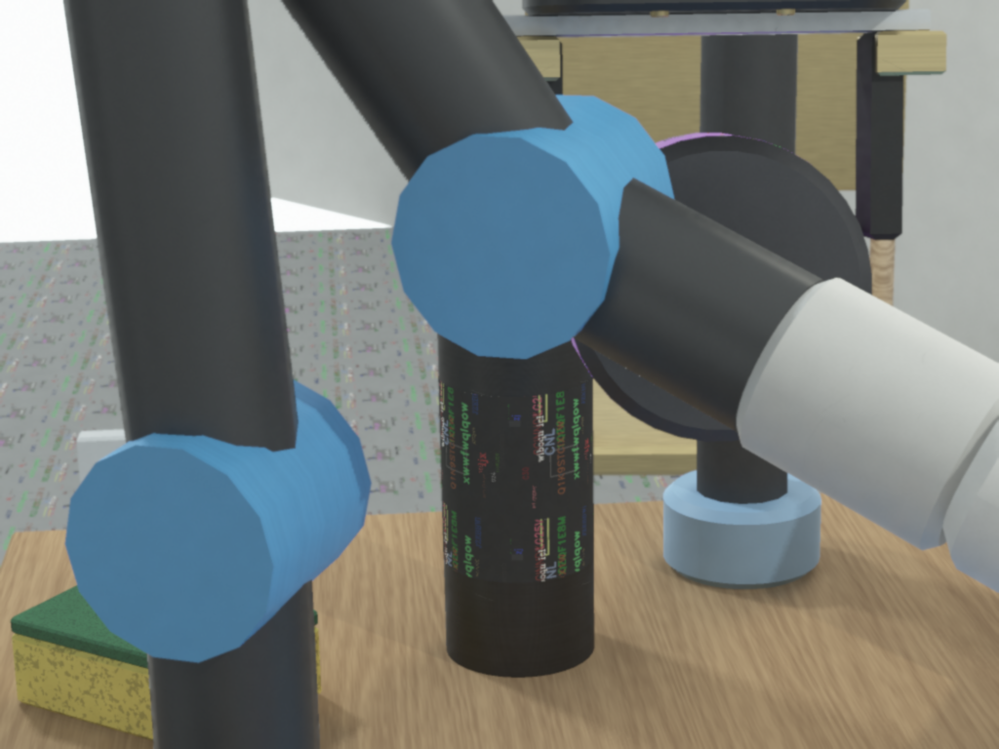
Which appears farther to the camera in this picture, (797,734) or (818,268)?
(797,734)

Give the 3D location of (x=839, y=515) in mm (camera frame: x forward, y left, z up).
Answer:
(999, -159, -66)

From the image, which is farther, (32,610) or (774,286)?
(32,610)

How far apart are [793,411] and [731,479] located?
0.44 meters

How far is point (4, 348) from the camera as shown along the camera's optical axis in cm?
413.7

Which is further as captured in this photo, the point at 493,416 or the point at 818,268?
the point at 493,416

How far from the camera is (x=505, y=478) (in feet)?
2.66

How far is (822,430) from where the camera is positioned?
0.48m

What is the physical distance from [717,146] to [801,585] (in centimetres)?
37.7

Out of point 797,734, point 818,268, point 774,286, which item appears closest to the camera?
point 774,286

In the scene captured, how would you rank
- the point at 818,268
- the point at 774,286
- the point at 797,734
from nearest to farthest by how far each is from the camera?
the point at 774,286 → the point at 818,268 → the point at 797,734

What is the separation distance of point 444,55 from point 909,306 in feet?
11.78

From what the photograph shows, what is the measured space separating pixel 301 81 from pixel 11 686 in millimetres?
4476

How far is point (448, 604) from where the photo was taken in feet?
2.78

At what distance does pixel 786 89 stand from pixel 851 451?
1.409ft

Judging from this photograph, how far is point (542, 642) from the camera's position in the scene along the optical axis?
2.732 ft

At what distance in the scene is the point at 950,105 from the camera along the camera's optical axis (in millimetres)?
3829

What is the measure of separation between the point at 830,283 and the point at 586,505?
35.2 centimetres

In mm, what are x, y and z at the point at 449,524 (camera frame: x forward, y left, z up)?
(835, 20, -58)

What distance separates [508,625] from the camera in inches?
32.67

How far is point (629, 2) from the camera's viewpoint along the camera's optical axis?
22.29 inches

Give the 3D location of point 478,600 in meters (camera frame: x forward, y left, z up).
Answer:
(0.831, 0.008, -0.088)

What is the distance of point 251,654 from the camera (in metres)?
0.51
